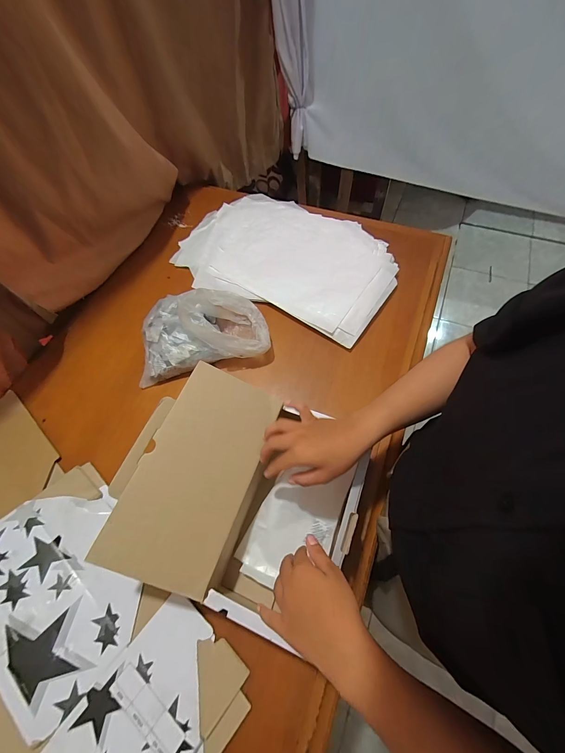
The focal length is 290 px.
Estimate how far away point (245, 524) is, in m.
0.347
